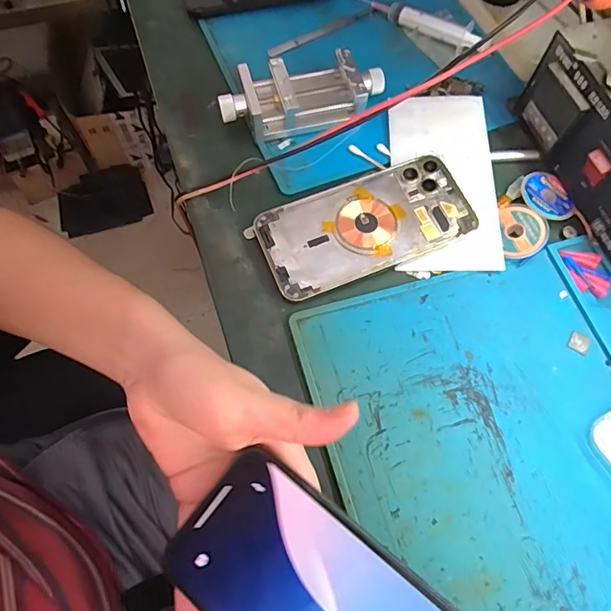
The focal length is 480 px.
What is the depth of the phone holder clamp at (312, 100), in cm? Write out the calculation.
Endpoints: (219, 108), (385, 77)
Real size ~ 14.2 cm
Size in the image = sqrt((385 - 219)**2 + (108 - 77)**2) = 169 px
Depth = focal length * real size / size in the image = 480 * 14.2 / 169 = 40.3 cm
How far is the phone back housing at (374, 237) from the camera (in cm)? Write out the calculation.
Endpoints: (267, 262), (460, 190)
Real size ~ 15.8 cm
Size in the image = sqrt((460 - 267)**2 + (262 - 190)**2) = 206 px
Depth = focal length * real size / size in the image = 480 * 15.8 / 206 = 36.8 cm
